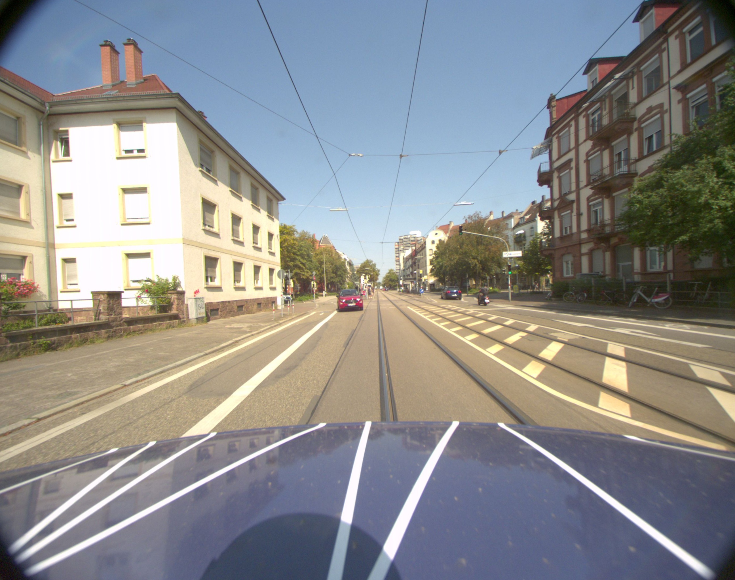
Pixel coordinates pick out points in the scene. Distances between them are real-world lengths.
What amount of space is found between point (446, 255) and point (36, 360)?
177ft

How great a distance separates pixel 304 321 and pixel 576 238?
23382 mm

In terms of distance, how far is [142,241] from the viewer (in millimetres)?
11782

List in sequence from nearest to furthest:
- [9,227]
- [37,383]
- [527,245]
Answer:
[37,383] < [9,227] < [527,245]

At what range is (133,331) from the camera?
928cm

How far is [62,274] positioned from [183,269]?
5.72 m

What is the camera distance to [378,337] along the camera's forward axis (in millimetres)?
8691

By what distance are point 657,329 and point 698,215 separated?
14.5 feet

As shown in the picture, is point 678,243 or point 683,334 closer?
point 683,334

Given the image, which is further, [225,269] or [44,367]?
[225,269]

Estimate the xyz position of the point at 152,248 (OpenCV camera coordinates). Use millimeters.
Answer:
(-9858, -2012, 11784)

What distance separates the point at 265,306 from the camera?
791 inches

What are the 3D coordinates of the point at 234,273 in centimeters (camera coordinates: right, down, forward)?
(-853, -122, 1642)

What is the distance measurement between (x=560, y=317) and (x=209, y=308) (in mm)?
17717

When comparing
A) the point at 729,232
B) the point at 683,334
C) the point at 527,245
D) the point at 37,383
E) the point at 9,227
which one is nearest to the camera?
the point at 37,383

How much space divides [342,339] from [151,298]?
31.0ft

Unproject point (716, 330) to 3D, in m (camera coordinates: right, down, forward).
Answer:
(10.24, 1.10, 7.61)

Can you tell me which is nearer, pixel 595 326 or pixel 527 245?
pixel 595 326

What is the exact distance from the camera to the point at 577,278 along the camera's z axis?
63.8ft

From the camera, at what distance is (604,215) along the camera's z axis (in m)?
19.4

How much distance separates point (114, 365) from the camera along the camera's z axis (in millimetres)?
6211

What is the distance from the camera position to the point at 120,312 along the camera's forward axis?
8.98 meters

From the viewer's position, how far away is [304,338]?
9102mm
